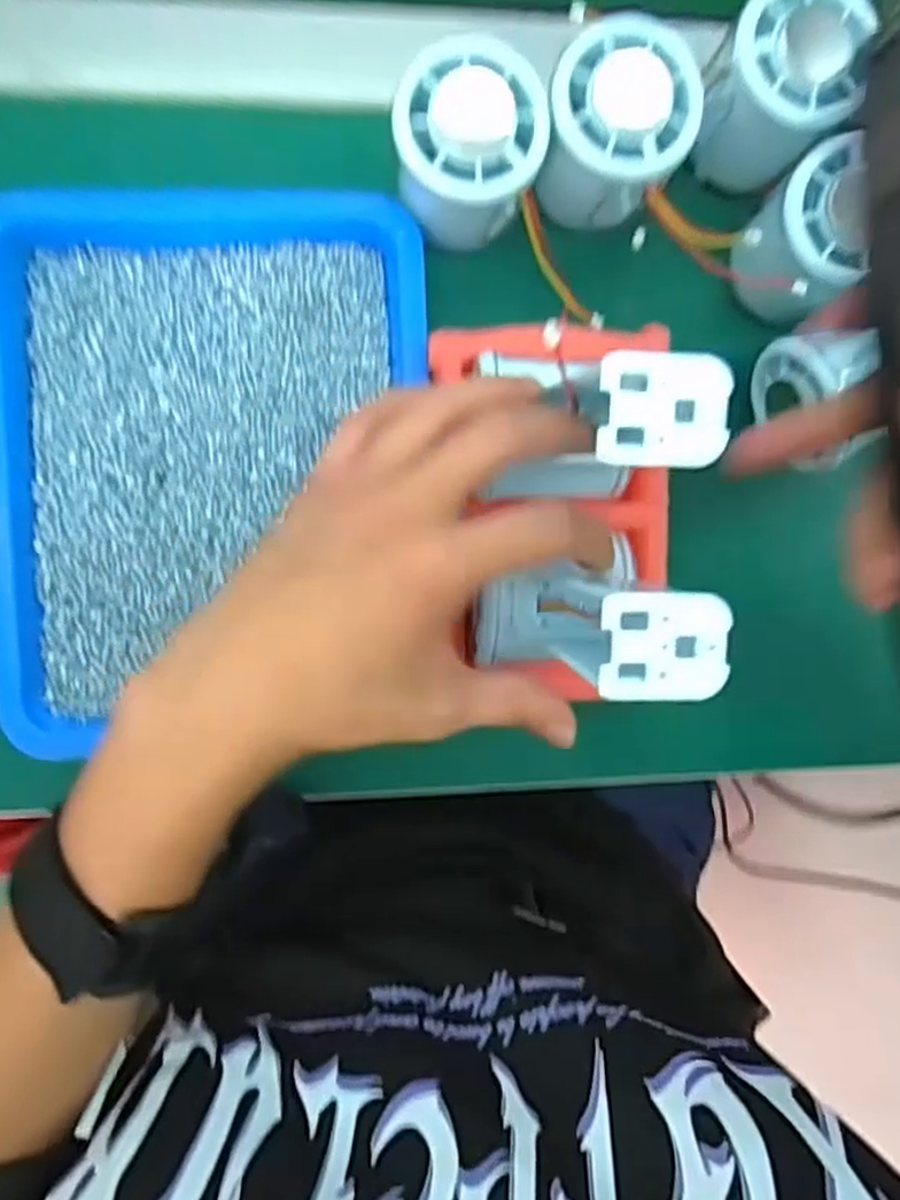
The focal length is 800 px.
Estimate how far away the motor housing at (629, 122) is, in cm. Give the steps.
Endpoints: (615, 13), (615, 227)
True size ≈ 8.6 cm
Size in pixels = 227 - 13 = 214 px
Depth = focal length * true size / size in pixels = 800 * 8.6 / 214 = 32.1 cm
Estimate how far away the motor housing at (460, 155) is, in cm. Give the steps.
Endpoints: (470, 34), (470, 251)
True size ≈ 8.6 cm
Size in pixels = 251 - 34 = 217 px
Depth = focal length * true size / size in pixels = 800 * 8.6 / 217 = 31.7 cm
